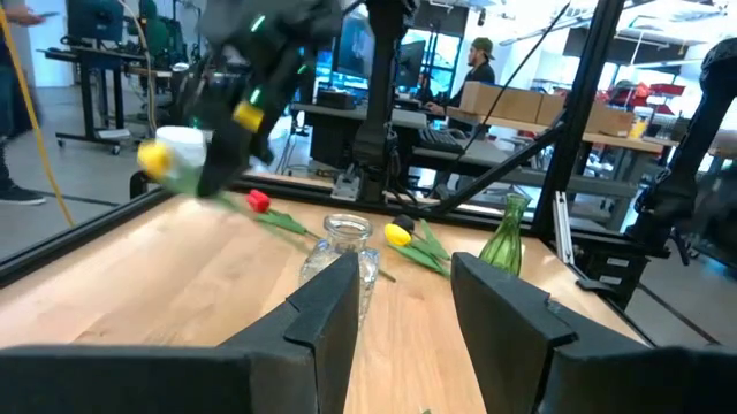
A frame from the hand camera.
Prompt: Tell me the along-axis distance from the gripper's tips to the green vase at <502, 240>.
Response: Around 14.2 in to go.

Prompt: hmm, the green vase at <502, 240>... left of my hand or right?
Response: The answer is right.

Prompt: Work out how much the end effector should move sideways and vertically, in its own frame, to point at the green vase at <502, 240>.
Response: Move the gripper 6.5 in right and 6.1 in down.

